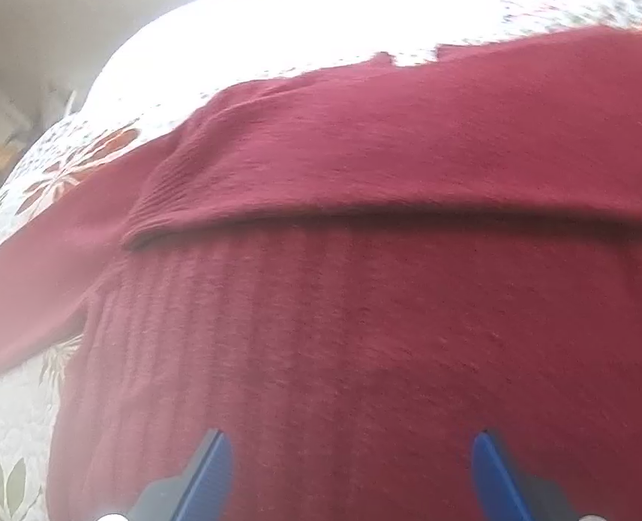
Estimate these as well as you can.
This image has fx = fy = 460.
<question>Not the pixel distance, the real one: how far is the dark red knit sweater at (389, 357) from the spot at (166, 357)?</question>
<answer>13.2 cm</answer>
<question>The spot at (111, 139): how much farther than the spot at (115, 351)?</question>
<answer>16.2 cm</answer>
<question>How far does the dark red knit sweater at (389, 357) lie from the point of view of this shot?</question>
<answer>19.6 cm</answer>
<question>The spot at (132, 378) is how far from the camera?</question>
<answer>25.8 cm</answer>
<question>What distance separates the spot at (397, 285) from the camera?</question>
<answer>21.2 cm</answer>
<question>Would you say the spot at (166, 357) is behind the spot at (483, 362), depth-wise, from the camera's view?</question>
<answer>Yes</answer>
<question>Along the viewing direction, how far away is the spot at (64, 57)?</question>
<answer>207.2 cm</answer>
